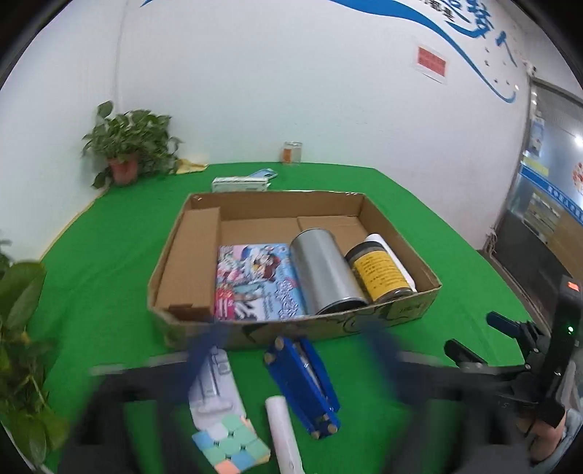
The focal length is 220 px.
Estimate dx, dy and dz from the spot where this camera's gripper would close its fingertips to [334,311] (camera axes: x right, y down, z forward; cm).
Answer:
(5.5, 4.3, 15.2)

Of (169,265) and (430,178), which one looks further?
(430,178)

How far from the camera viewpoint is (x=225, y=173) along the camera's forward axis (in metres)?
0.88

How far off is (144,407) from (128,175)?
943 millimetres

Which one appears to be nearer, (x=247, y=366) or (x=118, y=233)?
(x=247, y=366)

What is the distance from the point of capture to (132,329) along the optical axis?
283 mm

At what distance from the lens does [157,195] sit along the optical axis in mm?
683

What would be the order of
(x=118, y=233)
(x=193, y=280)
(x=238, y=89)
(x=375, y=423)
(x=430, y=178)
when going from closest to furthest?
(x=375, y=423) < (x=193, y=280) < (x=118, y=233) < (x=238, y=89) < (x=430, y=178)

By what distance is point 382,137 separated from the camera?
1.05m

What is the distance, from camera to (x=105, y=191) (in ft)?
2.37

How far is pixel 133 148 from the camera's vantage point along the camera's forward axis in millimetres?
668

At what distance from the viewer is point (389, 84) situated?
33.68 inches

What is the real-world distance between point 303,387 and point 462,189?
1888 millimetres

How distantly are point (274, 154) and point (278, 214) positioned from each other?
1.958 ft

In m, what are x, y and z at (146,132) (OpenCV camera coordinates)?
(-0.599, -0.491, 0.674)

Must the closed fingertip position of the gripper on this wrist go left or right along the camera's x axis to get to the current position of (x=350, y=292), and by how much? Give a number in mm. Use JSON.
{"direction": "right", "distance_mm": 76}

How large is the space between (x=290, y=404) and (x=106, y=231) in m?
0.65

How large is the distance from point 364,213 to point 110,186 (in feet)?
3.61

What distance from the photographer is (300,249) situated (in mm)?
362

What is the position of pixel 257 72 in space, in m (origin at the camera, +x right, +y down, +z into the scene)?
(-0.162, -0.807, 0.758)

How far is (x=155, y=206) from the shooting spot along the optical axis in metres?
0.62

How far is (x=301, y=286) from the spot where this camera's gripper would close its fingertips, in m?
0.21

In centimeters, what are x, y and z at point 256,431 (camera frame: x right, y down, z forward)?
(-4.4, 21.4, 20.1)

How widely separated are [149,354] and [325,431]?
0.865 feet

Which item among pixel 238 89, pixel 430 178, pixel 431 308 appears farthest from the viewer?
pixel 430 178

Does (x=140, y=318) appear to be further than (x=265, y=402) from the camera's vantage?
Yes

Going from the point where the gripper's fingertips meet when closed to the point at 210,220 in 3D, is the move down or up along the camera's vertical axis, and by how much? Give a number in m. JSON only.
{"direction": "up", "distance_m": 0.099}
